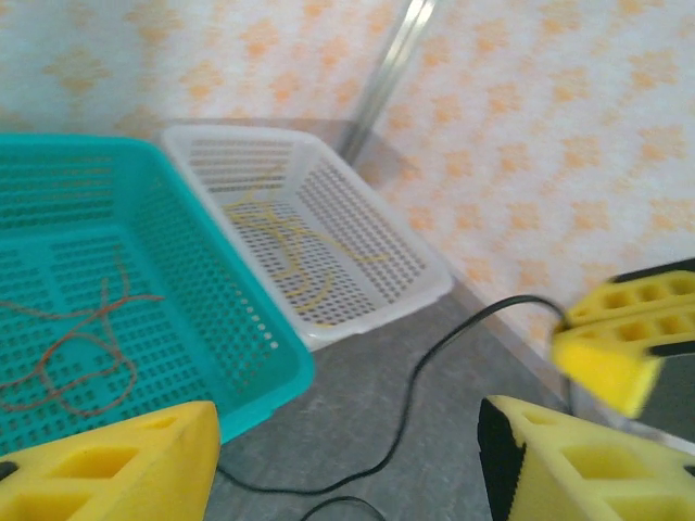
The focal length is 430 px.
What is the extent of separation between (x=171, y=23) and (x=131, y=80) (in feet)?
0.251

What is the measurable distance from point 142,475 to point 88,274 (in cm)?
45.8

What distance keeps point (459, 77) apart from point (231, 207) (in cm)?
42.2

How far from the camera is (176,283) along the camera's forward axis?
459mm

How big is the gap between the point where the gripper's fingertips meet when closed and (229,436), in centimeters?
22.6

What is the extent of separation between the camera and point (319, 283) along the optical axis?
0.589m

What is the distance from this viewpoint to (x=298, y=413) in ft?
1.450

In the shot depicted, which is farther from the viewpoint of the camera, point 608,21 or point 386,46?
point 386,46

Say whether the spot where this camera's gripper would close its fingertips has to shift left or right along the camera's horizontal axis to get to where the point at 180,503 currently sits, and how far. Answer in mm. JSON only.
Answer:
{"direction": "left", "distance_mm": 30}

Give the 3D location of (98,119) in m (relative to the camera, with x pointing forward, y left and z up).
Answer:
(0.478, 0.275, 0.160)

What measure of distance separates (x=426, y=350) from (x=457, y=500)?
0.198m

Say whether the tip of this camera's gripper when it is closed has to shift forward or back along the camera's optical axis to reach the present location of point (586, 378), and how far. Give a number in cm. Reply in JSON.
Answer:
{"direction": "forward", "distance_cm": 8.0}

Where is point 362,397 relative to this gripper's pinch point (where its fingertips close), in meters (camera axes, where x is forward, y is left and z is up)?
(0.397, -0.022, -0.122)

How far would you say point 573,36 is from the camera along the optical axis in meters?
0.580

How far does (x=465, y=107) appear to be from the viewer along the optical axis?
0.698 m

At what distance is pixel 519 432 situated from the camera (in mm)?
73

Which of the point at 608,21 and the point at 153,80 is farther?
the point at 608,21

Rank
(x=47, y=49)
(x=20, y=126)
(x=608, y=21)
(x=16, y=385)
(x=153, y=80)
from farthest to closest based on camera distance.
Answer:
(x=608, y=21), (x=153, y=80), (x=20, y=126), (x=47, y=49), (x=16, y=385)

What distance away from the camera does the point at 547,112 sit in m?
0.624

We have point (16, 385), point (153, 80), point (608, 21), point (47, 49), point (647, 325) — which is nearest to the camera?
point (647, 325)

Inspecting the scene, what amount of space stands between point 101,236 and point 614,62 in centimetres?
68.3

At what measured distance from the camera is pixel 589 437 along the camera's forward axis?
7.0 cm

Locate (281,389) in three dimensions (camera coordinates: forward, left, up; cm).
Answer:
(33.2, 4.7, -9.9)

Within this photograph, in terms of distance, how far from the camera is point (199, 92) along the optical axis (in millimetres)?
544

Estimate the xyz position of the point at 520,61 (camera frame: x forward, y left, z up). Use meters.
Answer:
(0.630, -0.265, 0.298)

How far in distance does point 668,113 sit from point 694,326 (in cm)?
52.2

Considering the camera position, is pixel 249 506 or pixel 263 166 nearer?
pixel 249 506
